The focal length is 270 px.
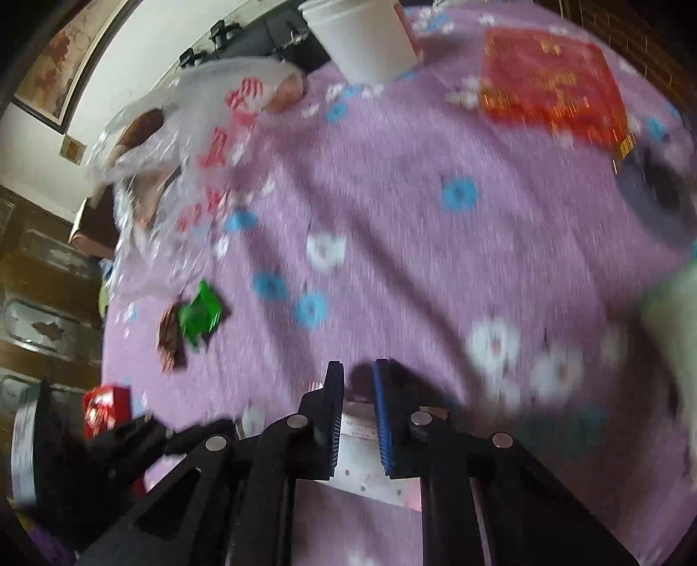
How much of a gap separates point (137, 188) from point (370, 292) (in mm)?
304

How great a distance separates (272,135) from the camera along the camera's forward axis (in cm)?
21.8

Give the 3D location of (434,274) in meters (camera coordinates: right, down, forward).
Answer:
(0.038, -0.012, 0.124)

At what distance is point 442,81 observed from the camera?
0.15 m

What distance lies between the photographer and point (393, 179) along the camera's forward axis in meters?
0.15

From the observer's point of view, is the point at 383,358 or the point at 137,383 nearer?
the point at 383,358

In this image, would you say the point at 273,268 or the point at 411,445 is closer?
the point at 411,445

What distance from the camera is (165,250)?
0.20m

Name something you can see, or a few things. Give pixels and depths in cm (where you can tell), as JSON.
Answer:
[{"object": "white-and-pink packet", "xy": [357, 440], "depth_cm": 11.0}, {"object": "red box", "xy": [105, 405]}]

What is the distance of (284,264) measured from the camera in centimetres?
16.4

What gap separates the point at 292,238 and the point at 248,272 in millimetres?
44

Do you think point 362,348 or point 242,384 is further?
point 242,384

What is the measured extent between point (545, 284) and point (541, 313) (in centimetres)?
1.4

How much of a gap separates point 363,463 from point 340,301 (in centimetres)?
8.1

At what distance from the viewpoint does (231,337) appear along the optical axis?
0.575 feet

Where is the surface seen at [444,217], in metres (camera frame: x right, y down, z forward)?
(0.046, -0.043, 0.130)

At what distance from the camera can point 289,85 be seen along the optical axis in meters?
0.21

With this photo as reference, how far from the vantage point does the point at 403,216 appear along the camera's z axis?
139mm
